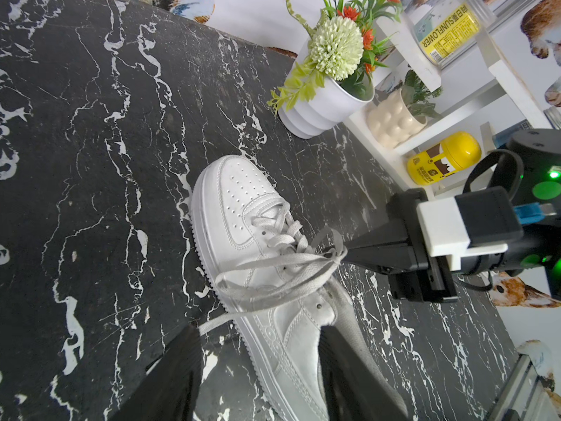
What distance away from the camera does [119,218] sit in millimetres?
217

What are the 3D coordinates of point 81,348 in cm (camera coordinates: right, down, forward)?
(-15.6, 10.1, 17.3)

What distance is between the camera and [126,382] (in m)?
0.182

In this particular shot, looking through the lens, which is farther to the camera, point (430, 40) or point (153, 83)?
point (430, 40)

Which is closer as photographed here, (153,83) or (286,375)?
(286,375)

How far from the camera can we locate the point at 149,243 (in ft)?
0.738

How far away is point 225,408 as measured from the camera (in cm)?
21.7

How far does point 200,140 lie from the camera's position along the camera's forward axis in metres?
0.299

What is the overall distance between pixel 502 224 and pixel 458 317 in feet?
1.442

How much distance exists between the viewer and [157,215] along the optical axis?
23.8 cm

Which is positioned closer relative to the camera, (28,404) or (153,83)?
(28,404)

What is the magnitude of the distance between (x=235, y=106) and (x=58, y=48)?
0.212 meters

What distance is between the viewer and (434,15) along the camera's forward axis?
1.361 ft

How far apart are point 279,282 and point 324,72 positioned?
24.5 centimetres

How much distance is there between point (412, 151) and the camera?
1.987 feet

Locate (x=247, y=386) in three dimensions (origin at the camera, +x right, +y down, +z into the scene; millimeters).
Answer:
(-34, 163, 234)

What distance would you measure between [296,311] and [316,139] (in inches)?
12.93
